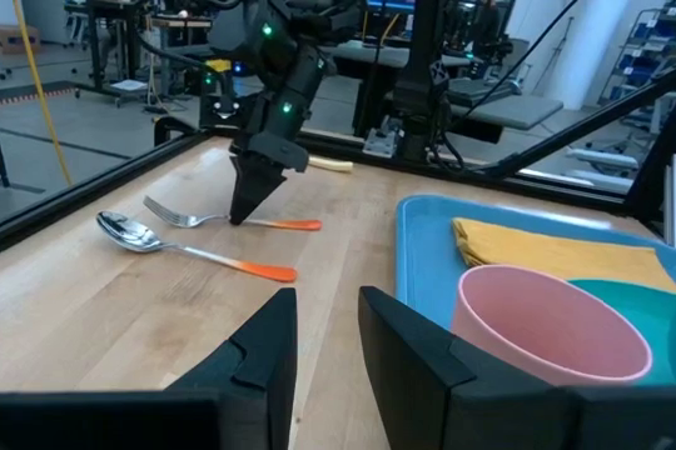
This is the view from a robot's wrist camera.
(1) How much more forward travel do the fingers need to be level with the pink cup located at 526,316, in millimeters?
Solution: 101 mm
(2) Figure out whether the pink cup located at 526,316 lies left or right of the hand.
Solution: right
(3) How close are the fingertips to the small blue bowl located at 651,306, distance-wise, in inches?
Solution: 16.4 in
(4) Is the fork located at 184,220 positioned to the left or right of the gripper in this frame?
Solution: left
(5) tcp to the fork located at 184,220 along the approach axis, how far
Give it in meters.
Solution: 0.338 m
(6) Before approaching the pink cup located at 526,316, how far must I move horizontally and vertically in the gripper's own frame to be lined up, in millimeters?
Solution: right 125 mm and down 69 mm
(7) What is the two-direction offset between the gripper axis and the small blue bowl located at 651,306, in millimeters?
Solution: right 323 mm and down 137 mm
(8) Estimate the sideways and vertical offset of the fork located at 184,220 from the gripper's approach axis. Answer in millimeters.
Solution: left 127 mm and down 93 mm
